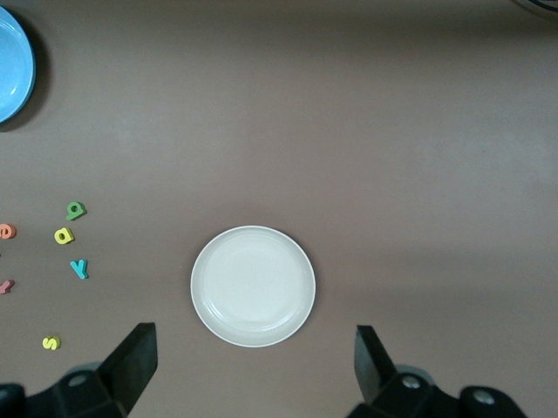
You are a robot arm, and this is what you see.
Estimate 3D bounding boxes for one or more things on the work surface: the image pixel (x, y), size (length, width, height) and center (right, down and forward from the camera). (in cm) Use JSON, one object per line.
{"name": "white plate", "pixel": [252, 286], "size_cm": [19.4, 19.3, 1.7], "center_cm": [-4.2, 12.6, 54.8]}

